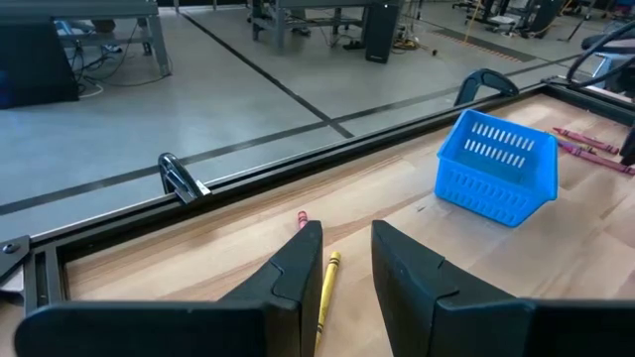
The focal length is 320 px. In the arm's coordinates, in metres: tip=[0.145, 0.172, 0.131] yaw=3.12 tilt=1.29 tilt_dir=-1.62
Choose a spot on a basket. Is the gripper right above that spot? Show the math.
Basket: at (499, 178)
Where the gripper would land: below the image
Error right in the image ~ 0.170 m
Error up in the image ~ 0.175 m
Image right, in the arm's axes = (cos(yaw), sin(yaw)) = (cos(3.12), sin(3.12)) = (-1.000, 0.022)
Image up, in the arm's axes = (-sin(yaw), cos(yaw)) = (-0.022, -1.000)
Move = error right * image right + error up * image up = 0.170 * (-1.000, 0.022) + 0.175 * (-0.022, -1.000) = (-0.174, -0.171) m
New position = tip + move = (0.145, 0.172) + (-0.174, -0.171) = (-0.029, 0.001) m
Distance to move = sqrt((-0.174)**2 + (-0.171)**2) = 0.244 m
Lined up (within 0.02 m)? 0.244 >= 0.02, so no
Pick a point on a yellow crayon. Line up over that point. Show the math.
Yellow crayon: at (333, 262)
Where the gripper would land: below the image
Error right in the image ~ 0.013 m
Error up in the image ~ 0.106 m
Image right, in the arm's axes = (cos(yaw), sin(yaw)) = (cos(3.12), sin(3.12)) = (-1.000, 0.022)
Image up, in the arm's axes = (-sin(yaw), cos(yaw)) = (-0.022, -1.000)
Move = error right * image right + error up * image up = 0.013 * (-1.000, 0.022) + 0.106 * (-0.022, -1.000) = (-0.015, -0.106) m
New position = tip + move = (0.145, 0.172) + (-0.015, -0.106) = (0.130, 0.066) m
Distance to move = sqrt((-0.015)**2 + (-0.106)**2) = 0.107 m
Lined up to begin with (within 0.02 m)? 0.107 >= 0.02, so no
